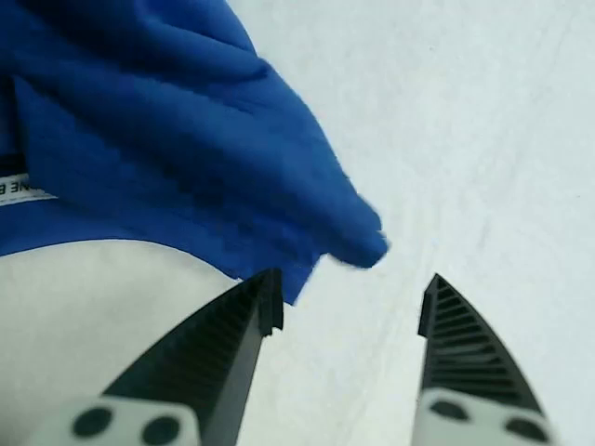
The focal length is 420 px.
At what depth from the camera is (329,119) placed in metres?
0.17

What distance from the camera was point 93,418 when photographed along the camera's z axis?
72 mm

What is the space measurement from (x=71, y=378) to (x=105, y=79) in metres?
0.12

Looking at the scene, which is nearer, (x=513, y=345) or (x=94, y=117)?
(x=94, y=117)

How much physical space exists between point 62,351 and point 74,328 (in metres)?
0.01

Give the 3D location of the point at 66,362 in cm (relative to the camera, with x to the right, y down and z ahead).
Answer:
(-9.6, 5.6, 16.8)

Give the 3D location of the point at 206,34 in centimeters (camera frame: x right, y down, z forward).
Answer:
(-3.7, -7.0, 15.6)

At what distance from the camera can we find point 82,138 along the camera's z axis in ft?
0.51

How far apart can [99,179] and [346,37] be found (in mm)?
111

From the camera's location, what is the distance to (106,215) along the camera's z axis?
162 millimetres

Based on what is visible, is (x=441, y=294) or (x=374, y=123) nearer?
(x=441, y=294)

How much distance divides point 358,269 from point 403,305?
0.088ft

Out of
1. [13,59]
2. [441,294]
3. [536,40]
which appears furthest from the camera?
[536,40]

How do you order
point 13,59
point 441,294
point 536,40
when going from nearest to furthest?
point 441,294 < point 13,59 < point 536,40

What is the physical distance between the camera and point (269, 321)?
0.12 meters

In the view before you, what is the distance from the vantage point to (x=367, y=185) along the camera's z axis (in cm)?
17.8

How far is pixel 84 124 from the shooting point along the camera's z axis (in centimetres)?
15.5

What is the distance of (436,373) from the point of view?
0.09 metres

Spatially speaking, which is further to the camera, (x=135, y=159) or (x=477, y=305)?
(x=477, y=305)

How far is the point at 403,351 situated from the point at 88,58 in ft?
0.57

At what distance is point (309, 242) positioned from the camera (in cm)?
17.4

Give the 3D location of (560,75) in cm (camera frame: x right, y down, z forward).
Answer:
(11.2, -6.5, 18.6)

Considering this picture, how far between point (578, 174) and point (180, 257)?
18.1 centimetres
